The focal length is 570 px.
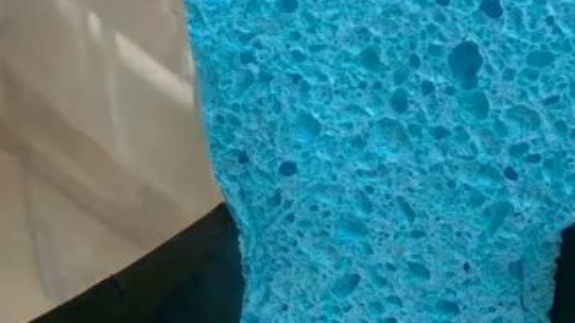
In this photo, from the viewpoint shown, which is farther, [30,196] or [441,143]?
[30,196]

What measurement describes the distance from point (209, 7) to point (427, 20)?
0.031m

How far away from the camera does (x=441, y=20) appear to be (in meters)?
0.078

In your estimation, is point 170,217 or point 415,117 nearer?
point 415,117

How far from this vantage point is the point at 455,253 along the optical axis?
9.1 cm

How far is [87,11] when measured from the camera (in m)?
0.163

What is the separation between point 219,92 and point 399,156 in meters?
0.029

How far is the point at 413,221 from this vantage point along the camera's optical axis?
0.295 ft

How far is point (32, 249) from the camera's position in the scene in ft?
0.620

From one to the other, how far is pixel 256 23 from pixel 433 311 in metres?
0.055

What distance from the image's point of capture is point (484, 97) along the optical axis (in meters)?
0.081

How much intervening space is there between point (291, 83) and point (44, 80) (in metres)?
0.111

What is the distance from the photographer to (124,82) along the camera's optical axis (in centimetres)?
16.8

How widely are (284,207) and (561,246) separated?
0.148 feet

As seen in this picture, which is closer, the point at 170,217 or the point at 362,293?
the point at 362,293

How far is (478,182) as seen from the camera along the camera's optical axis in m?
0.086

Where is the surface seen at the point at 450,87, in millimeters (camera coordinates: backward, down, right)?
(-81, -11, 24)

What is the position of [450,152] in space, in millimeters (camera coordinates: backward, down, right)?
(-85, -1, 25)

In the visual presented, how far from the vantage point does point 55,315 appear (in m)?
0.068

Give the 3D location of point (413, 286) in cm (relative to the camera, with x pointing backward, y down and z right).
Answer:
(-9.5, 2.1, 2.1)

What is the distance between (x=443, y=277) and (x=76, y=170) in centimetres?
12.3
